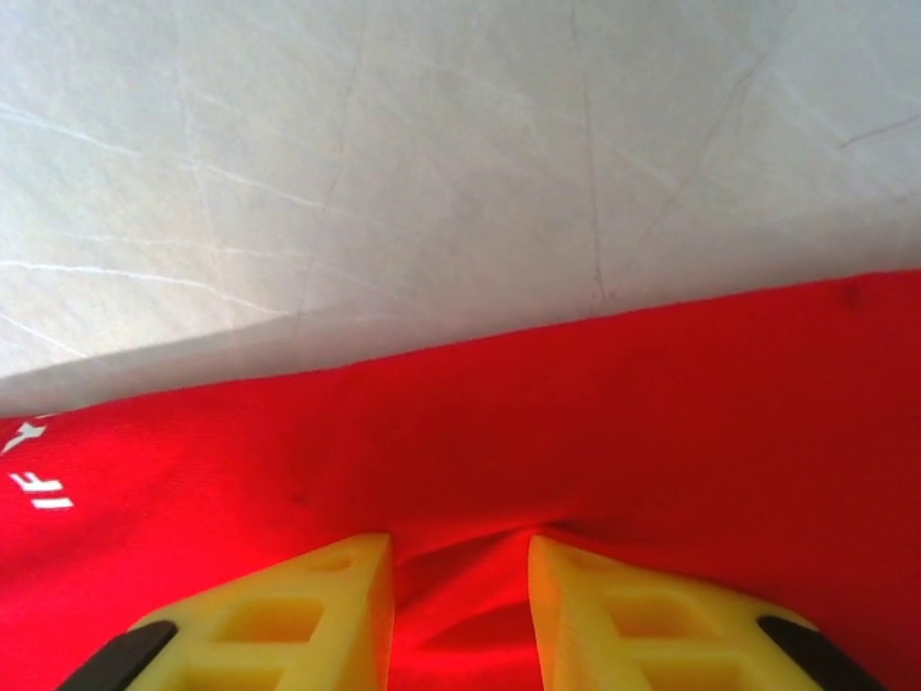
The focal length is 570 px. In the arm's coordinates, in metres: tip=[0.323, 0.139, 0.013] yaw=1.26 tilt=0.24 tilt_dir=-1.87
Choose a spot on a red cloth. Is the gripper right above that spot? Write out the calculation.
Red cloth: at (730, 439)
Where the gripper would land: (462, 560)
Offset right in the picture ≈ 0.034 m
Offset up in the picture ≈ 0.031 m
Picture right, in the arm's axes = (cos(yaw), sin(yaw)) = (cos(1.26), sin(1.26)) = (0.306, 0.952)
Picture up, in the arm's axes = (-sin(yaw), cos(yaw)) = (-0.952, 0.306)
Move = offset right × picture right + offset up × picture up = 0.034 × (0.306, 0.952) + 0.031 × (-0.952, 0.306) = (-0.019, 0.042) m
Target = tip + move = (0.323, 0.139) + (-0.019, 0.042) = (0.304, 0.181) m
Distance to move = √((-0.019)² + 0.042²) = 0.046 m
Lined up (within 0.02 m)? 0.046 ≥ 0.02, so no
